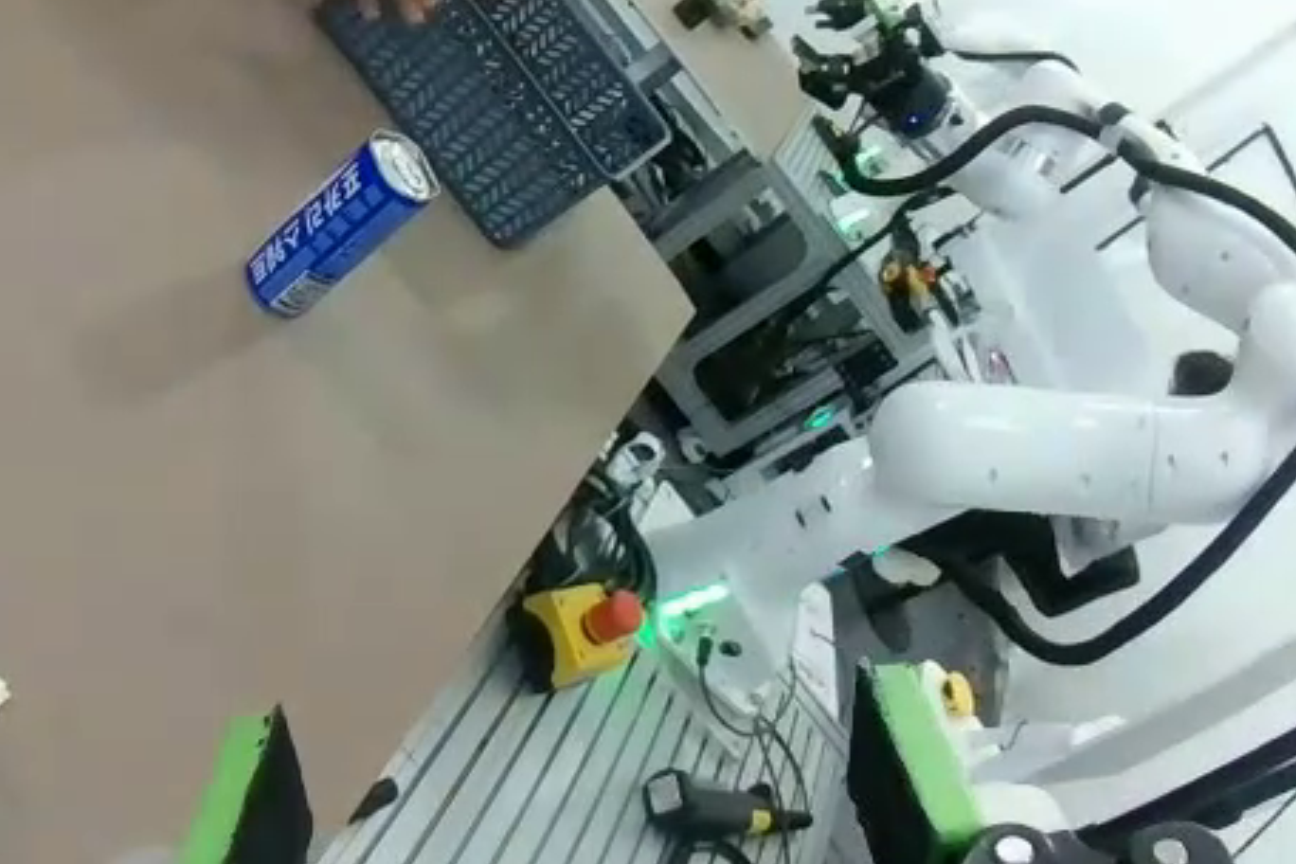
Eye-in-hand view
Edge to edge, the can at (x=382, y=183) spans 5.0 centimetres.
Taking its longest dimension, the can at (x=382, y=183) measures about 13.9 centimetres.
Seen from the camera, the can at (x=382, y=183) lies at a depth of 57.1 centimetres.
